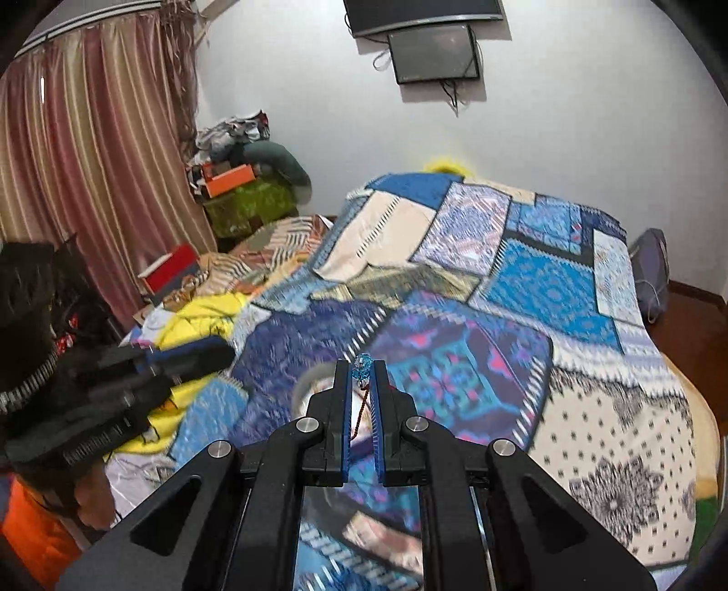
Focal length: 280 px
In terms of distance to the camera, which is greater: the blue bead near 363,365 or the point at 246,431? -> the point at 246,431
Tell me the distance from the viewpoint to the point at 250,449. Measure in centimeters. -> 7.0 cm
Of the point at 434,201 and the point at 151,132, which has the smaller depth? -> the point at 434,201
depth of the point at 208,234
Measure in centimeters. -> 168.8 cm
